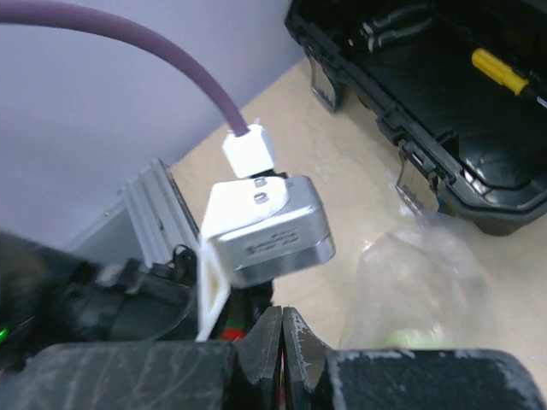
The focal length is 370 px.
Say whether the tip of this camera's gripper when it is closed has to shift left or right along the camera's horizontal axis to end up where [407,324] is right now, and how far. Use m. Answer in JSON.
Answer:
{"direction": "right", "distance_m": 0.143}

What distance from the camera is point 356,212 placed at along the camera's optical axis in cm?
47.3

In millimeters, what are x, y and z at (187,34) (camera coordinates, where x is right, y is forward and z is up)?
(-118, 518, 236)

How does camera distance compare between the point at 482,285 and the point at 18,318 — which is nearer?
the point at 18,318

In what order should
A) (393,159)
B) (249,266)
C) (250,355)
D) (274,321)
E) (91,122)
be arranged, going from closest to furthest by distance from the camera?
(250,355) → (274,321) → (249,266) → (393,159) → (91,122)

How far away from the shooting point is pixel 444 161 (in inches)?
13.33

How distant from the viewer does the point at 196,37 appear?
52.6 centimetres

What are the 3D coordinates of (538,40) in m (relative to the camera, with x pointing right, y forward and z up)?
(0.297, 0.403, 0.185)

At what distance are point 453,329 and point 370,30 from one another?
43.4cm

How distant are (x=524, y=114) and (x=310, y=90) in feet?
0.968

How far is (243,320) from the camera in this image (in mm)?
163

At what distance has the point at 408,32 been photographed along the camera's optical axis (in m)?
0.525

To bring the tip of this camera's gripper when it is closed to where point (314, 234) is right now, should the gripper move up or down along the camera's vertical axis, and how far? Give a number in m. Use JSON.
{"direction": "up", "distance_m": 0.027}

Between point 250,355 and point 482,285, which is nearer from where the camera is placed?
point 250,355

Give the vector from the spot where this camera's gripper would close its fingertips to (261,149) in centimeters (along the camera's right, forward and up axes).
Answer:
(-0.8, 1.6, 6.2)

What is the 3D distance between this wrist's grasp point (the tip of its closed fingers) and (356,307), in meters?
0.307

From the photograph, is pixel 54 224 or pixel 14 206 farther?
pixel 54 224

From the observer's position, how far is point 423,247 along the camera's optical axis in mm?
420

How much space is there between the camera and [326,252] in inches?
5.32

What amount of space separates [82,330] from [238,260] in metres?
0.078

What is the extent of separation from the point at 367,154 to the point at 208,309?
0.400m

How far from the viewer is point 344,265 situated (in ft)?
1.484

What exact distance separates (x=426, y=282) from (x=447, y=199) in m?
0.119

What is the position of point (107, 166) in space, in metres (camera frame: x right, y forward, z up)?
(-0.270, 0.614, 0.062)

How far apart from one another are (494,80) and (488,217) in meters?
0.242

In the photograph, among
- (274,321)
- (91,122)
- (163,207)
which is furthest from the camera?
(163,207)

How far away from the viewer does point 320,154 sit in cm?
53.0
